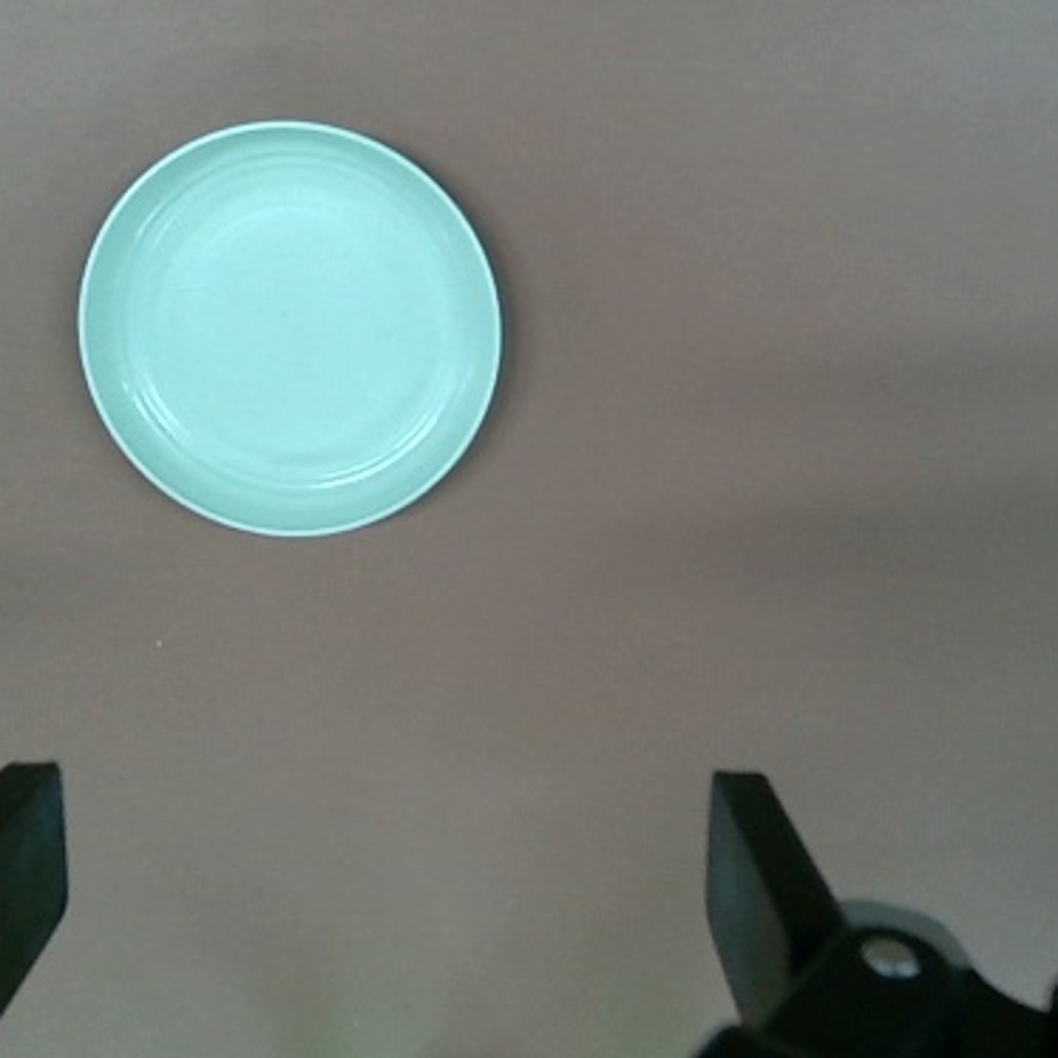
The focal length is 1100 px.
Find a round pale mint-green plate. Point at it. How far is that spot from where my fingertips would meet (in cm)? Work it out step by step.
Where the fingertips would meet: pixel (397, 795), depth ≈ 16.4 cm
Round pale mint-green plate: pixel (287, 307), depth ≈ 53.3 cm
Ahead = object depth − fingertip depth = 53.3 − 16.4 = 36.9 cm
Right of the fingertips ≈ -7.7 cm
Down from the fingertips ≈ -10.2 cm
Distance = √(ahead² + right² + down²) = √(36.9² + (-7.7)² + (-10.2)²) = 39.1 cm
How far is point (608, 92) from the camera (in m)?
0.514
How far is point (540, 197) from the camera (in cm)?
52.5
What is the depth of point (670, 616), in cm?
57.4
